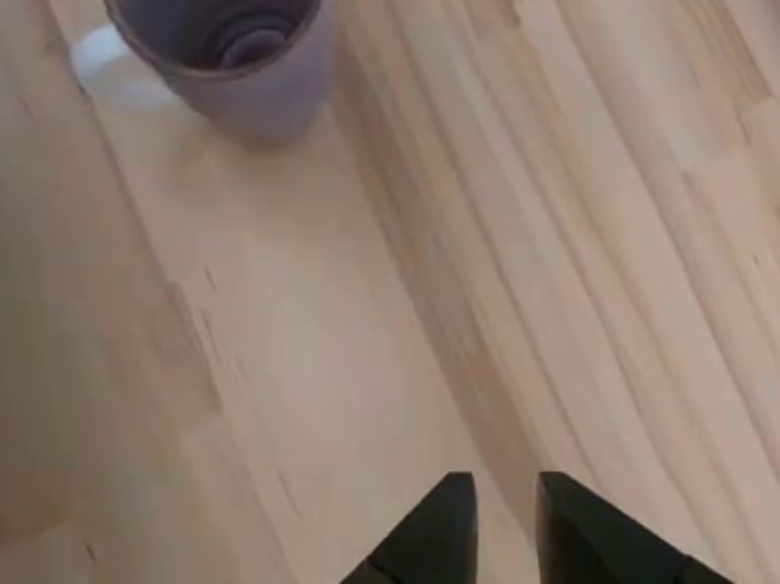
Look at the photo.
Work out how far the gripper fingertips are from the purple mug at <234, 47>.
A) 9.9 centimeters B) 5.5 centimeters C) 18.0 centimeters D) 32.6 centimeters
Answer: D
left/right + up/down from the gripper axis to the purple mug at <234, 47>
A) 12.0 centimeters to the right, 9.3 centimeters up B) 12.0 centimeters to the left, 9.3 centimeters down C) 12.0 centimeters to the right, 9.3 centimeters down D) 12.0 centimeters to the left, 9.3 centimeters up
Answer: D
